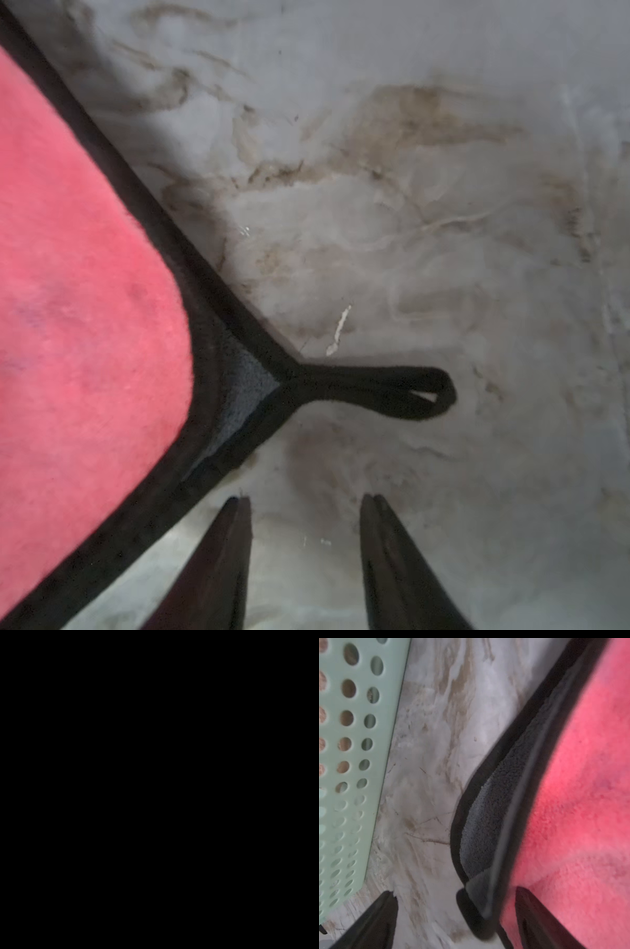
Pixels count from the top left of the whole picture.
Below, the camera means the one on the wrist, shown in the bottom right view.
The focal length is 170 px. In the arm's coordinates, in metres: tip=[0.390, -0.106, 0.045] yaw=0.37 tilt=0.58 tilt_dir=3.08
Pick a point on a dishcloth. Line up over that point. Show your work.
Dishcloth: at (627, 772)
Where the gripper would land: (479, 865)
Error right in the picture ≈ 0.065 m
Error up in the picture ≈ 0.064 m
Picture right, in the arm's axes = (cos(yaw), sin(yaw)) = (cos(0.37), sin(0.37)) = (0.932, 0.362)
Picture up, in the arm's axes = (-sin(yaw), cos(yaw)) = (-0.362, 0.932)
Move = error right * picture right + error up * picture up = 0.065 * (0.932, 0.362) + 0.064 * (-0.362, 0.932) = (0.037, 0.083) m
Target = tip + move = (0.390, -0.106) + (0.037, 0.083) = (0.427, -0.023) m
Length of the move = sqrt(0.037^2 + 0.083^2) = 0.091 m
Lined up to begin with (within 0.02 m)? 0.091 >= 0.02, so no
